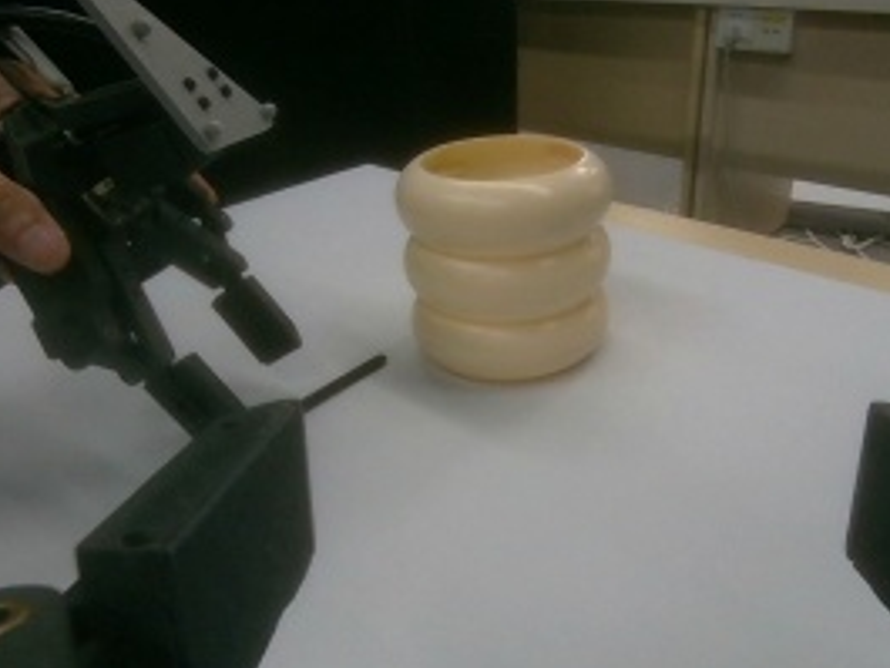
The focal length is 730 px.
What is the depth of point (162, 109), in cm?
26.0
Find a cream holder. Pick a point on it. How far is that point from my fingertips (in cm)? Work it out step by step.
Where the fingertips would meet: at (571, 431), depth ≈ 11.2 cm
Cream holder: at (502, 196), depth ≈ 31.0 cm
Forward = object depth − fingertip depth = 31.0 − 11.2 = 19.8 cm
Right of the fingertips ≈ -1.4 cm
Down from the fingertips ≈ -8.8 cm
Straight-line distance = √(forward² + right² + down²) = √(19.8² + (-1.4)² + (-8.8)²) = 21.7 cm
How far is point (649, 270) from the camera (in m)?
0.467
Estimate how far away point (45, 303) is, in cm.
25.8
